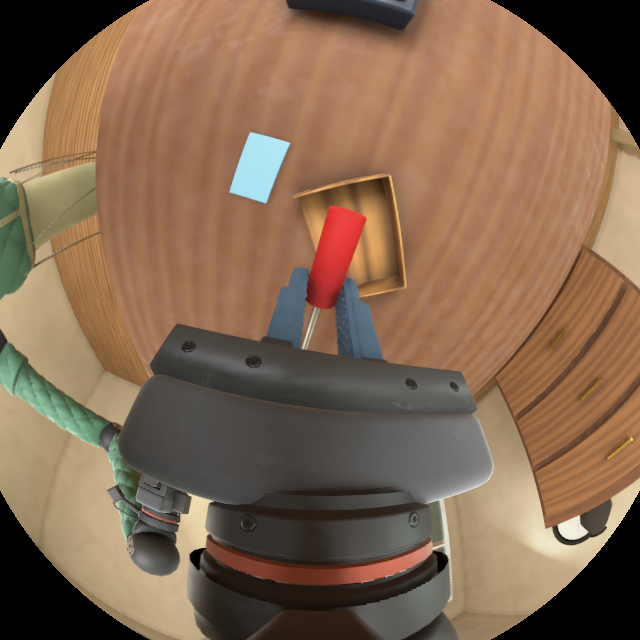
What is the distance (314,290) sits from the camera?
131 mm

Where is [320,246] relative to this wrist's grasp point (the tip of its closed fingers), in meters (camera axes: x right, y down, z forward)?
(-0.001, -0.016, -0.033)

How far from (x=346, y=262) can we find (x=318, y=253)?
17 mm

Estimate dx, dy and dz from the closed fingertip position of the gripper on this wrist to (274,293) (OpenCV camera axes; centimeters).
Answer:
(-7.2, -1.7, 18.3)

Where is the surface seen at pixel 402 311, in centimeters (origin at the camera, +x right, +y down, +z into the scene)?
(13.9, -1.4, 35.0)

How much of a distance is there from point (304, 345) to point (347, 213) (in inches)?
4.05

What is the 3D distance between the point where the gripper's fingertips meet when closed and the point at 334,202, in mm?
153

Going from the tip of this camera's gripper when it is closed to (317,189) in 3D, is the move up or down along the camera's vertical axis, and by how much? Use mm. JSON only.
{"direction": "up", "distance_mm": 115}

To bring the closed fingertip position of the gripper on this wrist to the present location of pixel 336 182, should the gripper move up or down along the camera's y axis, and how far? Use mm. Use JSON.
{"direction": "up", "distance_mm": 144}

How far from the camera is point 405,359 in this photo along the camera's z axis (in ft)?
1.396

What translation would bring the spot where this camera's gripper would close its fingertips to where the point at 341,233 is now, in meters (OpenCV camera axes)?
(0.010, -0.020, -0.044)

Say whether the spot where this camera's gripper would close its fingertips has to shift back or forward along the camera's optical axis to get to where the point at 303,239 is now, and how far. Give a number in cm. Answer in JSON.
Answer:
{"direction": "forward", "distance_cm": 12.9}

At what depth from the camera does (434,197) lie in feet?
0.760

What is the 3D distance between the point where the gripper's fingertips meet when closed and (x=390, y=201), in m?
0.157

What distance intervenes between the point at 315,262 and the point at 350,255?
21 mm

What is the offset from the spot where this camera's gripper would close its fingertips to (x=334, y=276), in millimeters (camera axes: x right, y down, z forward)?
(7, 0, -28)

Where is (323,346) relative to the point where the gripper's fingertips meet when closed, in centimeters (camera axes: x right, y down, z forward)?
(0.5, 7.4, 25.3)

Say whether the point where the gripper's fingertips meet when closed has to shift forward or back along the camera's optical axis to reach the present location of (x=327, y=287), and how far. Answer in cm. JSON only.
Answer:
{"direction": "back", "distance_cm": 2.3}

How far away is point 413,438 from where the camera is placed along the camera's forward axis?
0.162 ft

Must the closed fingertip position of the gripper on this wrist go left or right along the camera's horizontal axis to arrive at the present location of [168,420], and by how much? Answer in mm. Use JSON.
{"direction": "left", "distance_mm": 36}
